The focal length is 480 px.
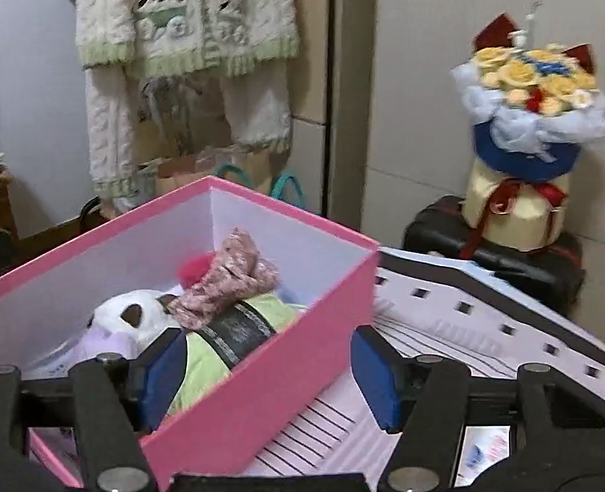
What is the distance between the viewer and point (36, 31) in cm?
132.8

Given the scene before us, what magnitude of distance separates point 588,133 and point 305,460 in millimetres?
634

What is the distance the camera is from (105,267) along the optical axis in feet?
1.41

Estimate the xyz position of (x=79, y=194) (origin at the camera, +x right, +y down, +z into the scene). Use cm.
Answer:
(-84.2, -19.1, 171.6)

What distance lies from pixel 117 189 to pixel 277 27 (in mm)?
574

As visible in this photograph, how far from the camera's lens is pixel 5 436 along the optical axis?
0.06 metres

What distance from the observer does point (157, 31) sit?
0.99 metres

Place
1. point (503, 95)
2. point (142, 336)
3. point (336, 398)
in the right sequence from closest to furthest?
1. point (142, 336)
2. point (336, 398)
3. point (503, 95)

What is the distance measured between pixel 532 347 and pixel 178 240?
38.8 cm

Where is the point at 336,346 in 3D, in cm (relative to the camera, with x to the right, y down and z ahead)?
(2.8, 8.2, 39.4)

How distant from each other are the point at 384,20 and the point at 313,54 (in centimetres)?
31.8

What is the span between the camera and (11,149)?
1.43 m

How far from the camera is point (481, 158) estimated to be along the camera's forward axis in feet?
2.60

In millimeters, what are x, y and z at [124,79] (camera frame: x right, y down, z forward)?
(-416, -392, 1054)

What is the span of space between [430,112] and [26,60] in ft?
4.16

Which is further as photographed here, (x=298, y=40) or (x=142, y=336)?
(x=298, y=40)

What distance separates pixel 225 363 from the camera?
1.071ft

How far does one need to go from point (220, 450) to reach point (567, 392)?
0.27m

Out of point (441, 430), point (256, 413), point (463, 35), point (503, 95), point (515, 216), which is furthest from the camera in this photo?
point (463, 35)

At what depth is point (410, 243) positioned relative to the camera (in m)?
0.98

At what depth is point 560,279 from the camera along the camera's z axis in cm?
81.8

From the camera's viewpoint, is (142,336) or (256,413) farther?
(142,336)

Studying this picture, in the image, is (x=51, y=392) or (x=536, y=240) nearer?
(x=51, y=392)
